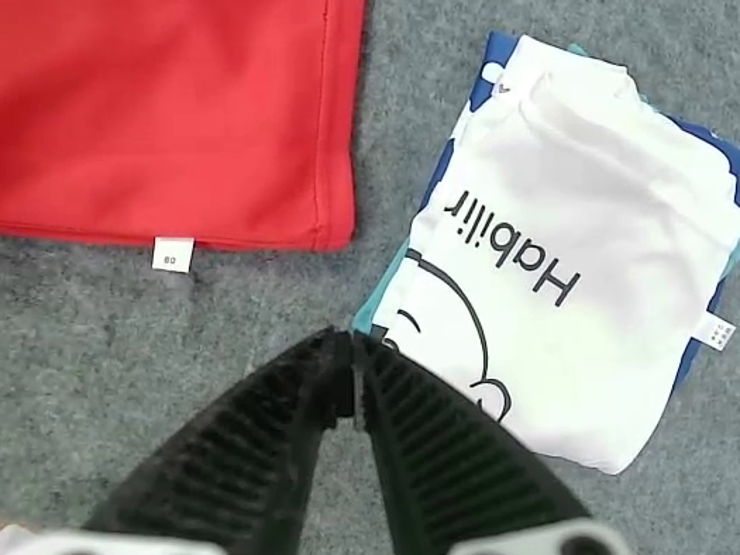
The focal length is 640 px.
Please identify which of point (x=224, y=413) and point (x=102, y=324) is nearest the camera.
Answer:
point (x=224, y=413)
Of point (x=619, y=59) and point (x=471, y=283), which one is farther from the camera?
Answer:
point (x=619, y=59)
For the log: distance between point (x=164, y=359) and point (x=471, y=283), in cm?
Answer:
14.1
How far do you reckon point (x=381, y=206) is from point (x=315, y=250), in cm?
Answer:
4.4
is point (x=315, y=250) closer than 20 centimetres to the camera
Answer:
no
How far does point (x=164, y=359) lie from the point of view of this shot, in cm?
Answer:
29.0
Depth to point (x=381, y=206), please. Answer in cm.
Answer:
31.1
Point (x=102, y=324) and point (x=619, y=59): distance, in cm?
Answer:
29.4
